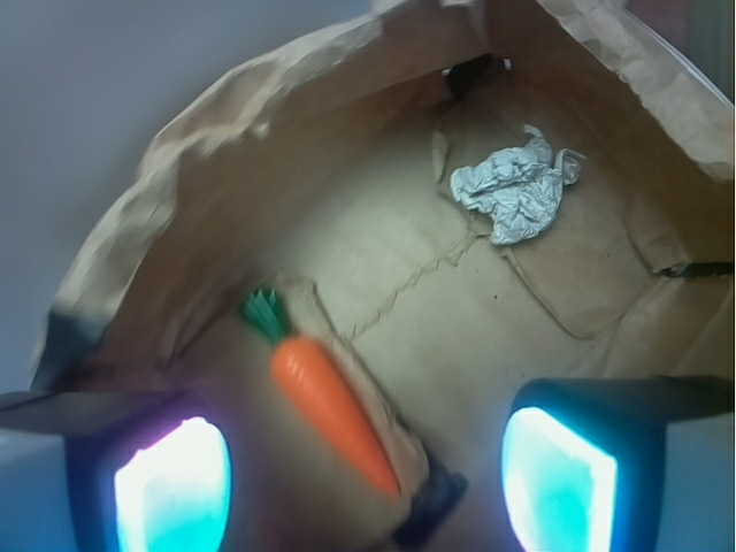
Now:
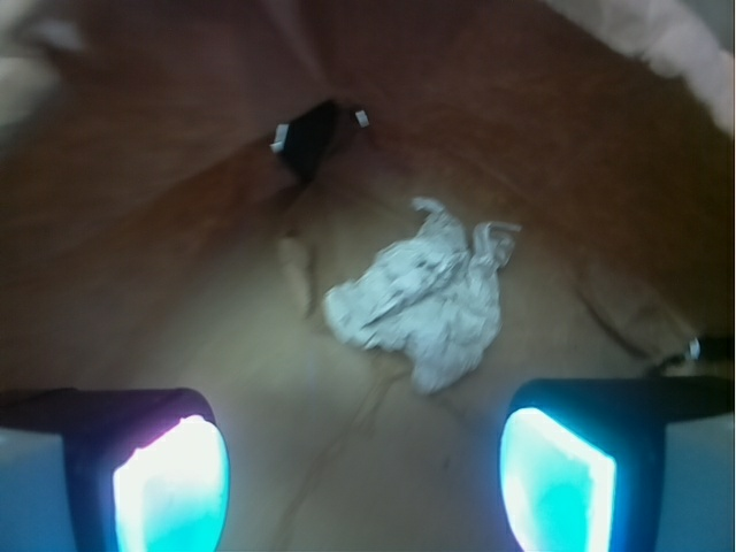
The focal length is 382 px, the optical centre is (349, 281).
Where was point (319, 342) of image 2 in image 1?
[438, 203]
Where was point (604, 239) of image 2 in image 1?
[647, 182]
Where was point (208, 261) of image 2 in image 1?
[385, 138]
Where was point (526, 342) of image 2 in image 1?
[574, 240]
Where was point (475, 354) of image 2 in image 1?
[533, 227]
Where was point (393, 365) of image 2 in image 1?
[482, 226]
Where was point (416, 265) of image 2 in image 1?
[512, 162]
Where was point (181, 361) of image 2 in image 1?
[355, 193]
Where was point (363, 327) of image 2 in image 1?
[470, 196]
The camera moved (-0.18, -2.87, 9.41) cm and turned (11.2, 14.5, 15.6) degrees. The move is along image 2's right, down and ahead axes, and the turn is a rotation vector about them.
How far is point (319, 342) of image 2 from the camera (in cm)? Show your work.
In image 1: (438, 203)
Lens distortion: small
Corrected for the turn = (438, 203) rotated by (-11.2, -14.5, -15.6) degrees = (327, 272)
Shift in y = 272 − 342 = -70 px
Pixels from centre = 272 − 281 = -9 px
Depth = (focal length × move down − pixels from centre × move ahead) ÷ shift = (382 × (-2.87) − (-9) × 9.41) ÷ (-70) = (-1096.34 − (-84.69)) ÷ (-70) = -1011.65 ÷ (-70) = 14.5 cm
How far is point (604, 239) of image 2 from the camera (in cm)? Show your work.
In image 1: (647, 182)
Lens distortion: too large to triangulate
Depth ≈ 12.8 cm
